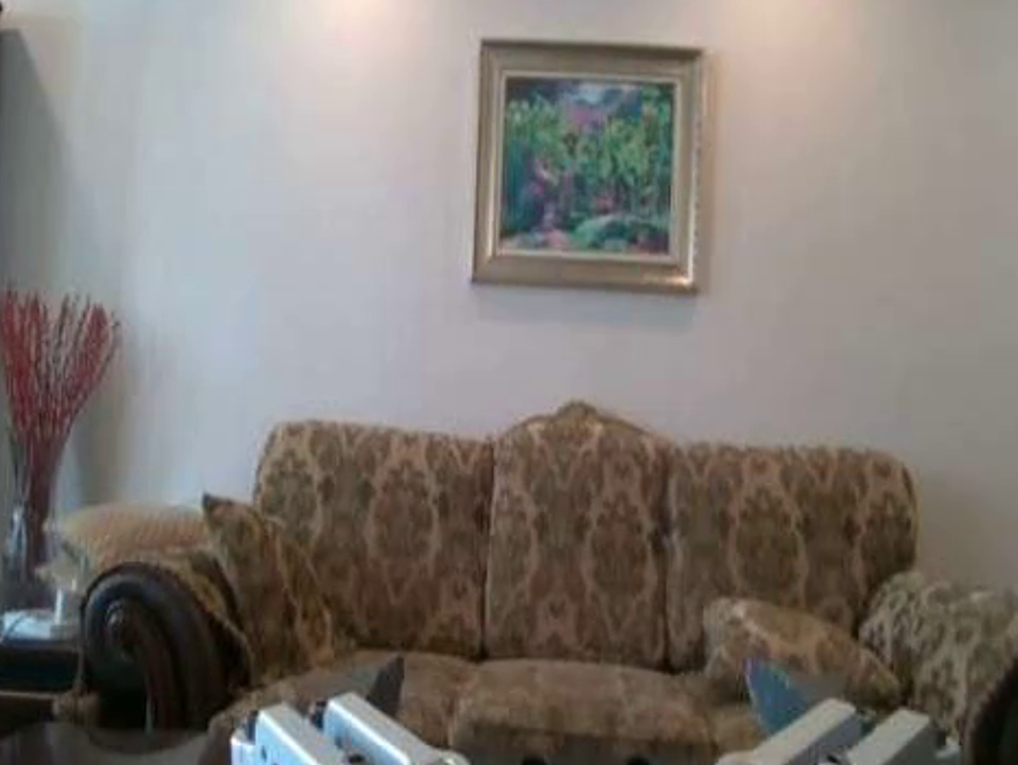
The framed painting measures 0.78 m across.
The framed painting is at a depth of 2.49 m.
